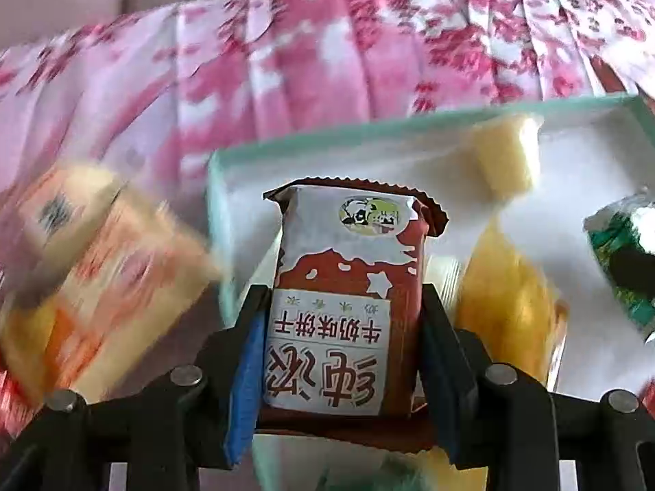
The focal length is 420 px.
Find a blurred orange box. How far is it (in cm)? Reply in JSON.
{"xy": [100, 260], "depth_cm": 13.0}
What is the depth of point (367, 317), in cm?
9.7
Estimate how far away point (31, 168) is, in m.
0.21
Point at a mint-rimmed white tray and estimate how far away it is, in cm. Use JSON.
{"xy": [409, 127], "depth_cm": 21.3}
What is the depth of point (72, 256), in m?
0.15
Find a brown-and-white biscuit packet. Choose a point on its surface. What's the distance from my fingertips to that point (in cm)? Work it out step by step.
Where the fingertips would meet: pixel (336, 299), depth ≈ 13.1 cm
Brown-and-white biscuit packet: pixel (350, 301), depth ≈ 9.9 cm
Ahead = object depth - fingertip depth = 9.9 - 13.1 = -3.2 cm
Right of the fingertips ≈ 0.3 cm
Down from the fingertips ≈ -0.8 cm
Total distance = √(ahead² + right² + down²) = √((-3.2)² + 0.3² + (-0.8)²) = 3.3 cm
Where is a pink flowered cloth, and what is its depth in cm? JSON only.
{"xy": [306, 61], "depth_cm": 25.9}
